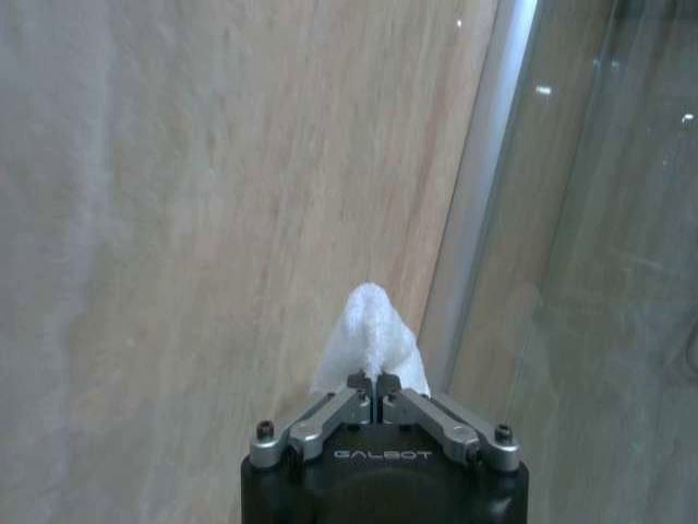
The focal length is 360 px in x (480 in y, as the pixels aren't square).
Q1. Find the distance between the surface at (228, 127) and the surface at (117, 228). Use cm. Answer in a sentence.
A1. From the surface at (228, 127) to the surface at (117, 228) it is 5.8 centimeters.

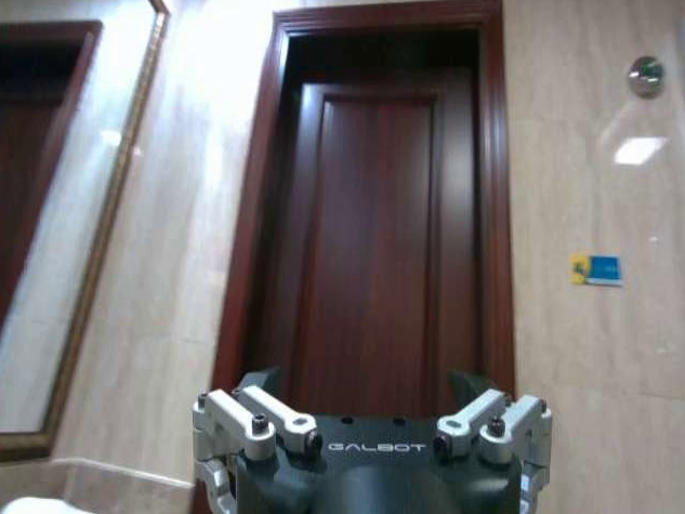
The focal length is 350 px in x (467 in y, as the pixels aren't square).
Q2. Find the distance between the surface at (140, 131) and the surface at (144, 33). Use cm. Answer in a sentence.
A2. From the surface at (140, 131) to the surface at (144, 33) it is 33.8 centimeters.

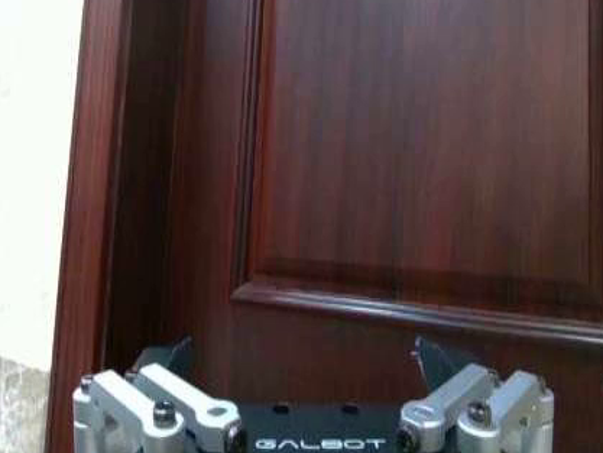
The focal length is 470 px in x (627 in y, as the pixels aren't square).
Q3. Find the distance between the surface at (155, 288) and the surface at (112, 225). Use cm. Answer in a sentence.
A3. From the surface at (155, 288) to the surface at (112, 225) it is 9.0 centimeters.

